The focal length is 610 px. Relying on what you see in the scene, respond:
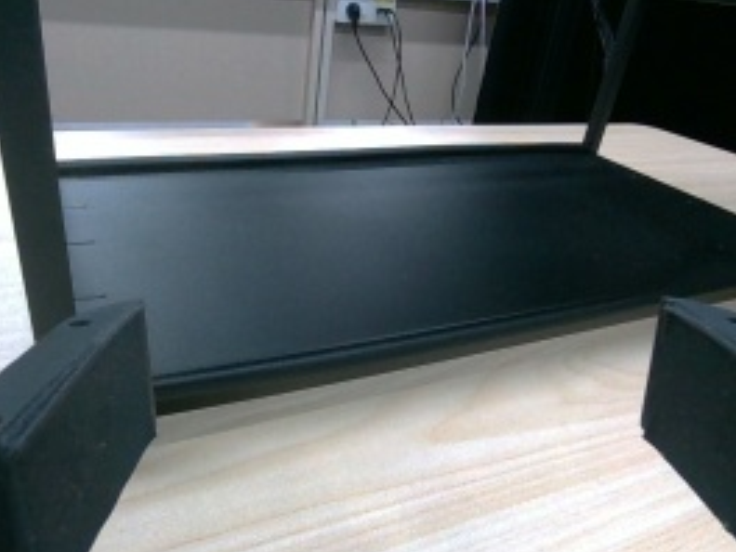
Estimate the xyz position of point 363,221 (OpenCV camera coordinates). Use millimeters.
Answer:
(-2, -26, 290)

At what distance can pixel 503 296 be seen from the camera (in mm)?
240

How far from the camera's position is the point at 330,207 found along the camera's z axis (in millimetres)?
299

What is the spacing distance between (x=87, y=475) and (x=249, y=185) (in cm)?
25.1

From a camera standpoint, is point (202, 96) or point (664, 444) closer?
point (664, 444)

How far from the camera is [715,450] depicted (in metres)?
0.081

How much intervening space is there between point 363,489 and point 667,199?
1.003 feet

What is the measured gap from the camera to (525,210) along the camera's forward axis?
0.330m

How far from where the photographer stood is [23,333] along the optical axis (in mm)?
201

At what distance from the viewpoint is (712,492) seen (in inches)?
3.21

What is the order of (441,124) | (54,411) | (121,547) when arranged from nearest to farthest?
1. (54,411)
2. (121,547)
3. (441,124)

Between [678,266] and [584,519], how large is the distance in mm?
179

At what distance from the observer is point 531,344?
0.231 m

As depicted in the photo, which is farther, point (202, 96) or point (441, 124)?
point (441, 124)

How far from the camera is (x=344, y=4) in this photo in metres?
1.527

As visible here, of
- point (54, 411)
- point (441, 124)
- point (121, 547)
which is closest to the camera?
point (54, 411)

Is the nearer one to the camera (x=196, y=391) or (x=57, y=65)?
(x=196, y=391)

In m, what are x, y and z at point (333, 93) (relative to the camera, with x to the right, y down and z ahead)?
(-0.095, -0.496, 1.647)

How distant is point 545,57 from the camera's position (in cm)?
140.9

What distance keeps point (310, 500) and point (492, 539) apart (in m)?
0.044

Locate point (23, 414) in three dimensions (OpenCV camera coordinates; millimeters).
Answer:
(-36, 15, 62)

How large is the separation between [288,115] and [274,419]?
1528 millimetres

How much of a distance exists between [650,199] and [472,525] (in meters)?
0.288
